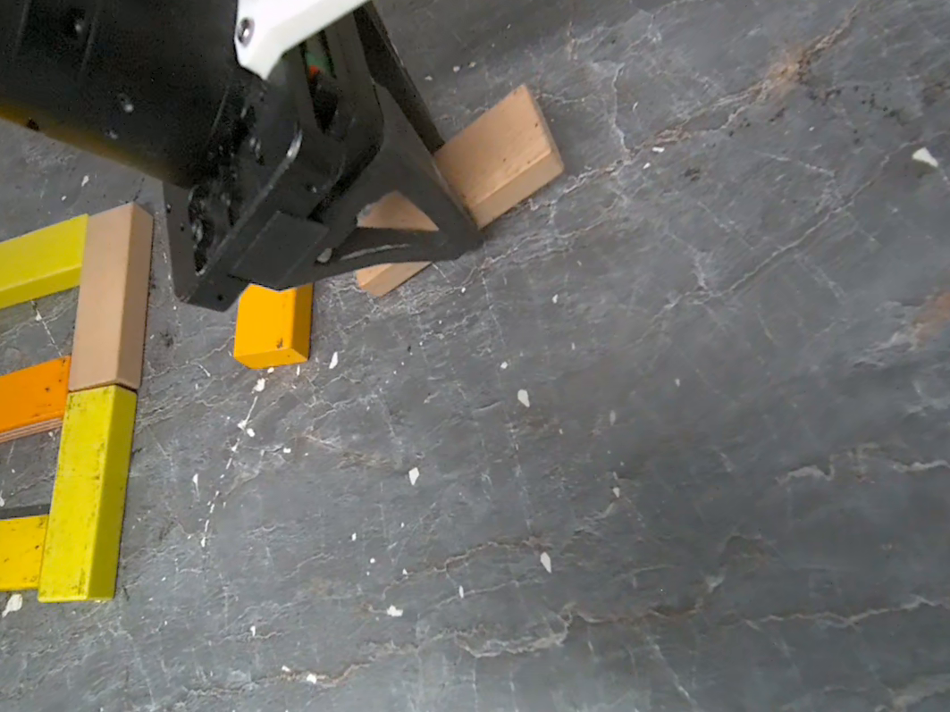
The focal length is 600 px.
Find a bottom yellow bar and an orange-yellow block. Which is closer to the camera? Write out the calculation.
Bottom yellow bar: at (85, 523), depth ≈ 26.3 cm
Orange-yellow block: at (7, 407), depth ≈ 29.7 cm
Compare the depths: 26.3 < 29.7
Closer to the camera: bottom yellow bar
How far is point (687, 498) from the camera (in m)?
0.201
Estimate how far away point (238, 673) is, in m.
0.238
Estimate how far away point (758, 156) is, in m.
0.222
